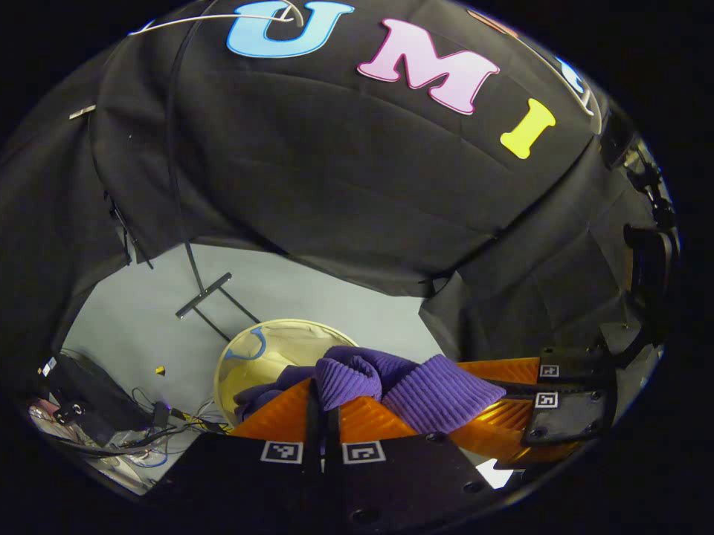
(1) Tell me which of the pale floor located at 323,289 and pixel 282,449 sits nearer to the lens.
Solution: When the pale floor located at 323,289 and pixel 282,449 are compared by distance to the camera, the closer is pixel 282,449.
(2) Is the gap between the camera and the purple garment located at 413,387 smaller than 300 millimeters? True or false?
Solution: True.
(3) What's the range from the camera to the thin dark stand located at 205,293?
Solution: The thin dark stand located at 205,293 sits 752 millimeters from the camera.
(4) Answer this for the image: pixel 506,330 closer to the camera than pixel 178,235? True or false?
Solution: True.
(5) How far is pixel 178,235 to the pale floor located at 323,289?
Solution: The direct distance between pixel 178,235 and the pale floor located at 323,289 works out to 693 millimeters.
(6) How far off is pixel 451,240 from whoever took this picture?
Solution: The distance from the camera to pixel 451,240 is 685 millimeters.
